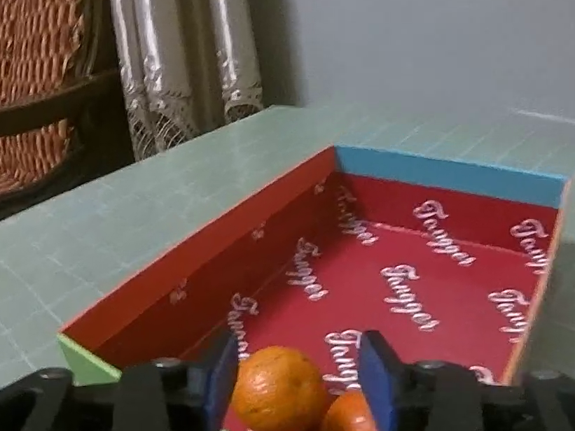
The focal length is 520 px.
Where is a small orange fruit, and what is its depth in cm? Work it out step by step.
Location: (282, 398)
Edge pixels: (241, 421), (316, 366)
Apparent span = sqrt((316 - 241)**2 + (421 - 366)**2) = 93 px
Physical span ~ 3.8 cm
Distance from the camera = focal length * physical span / apparent span = 520 * 3.8 / 93 = 21.2 cm
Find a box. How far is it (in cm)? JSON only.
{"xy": [430, 252], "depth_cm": 33.2}
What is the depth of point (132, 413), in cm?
7.6
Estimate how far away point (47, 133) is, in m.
0.910
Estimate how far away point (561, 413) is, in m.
0.073
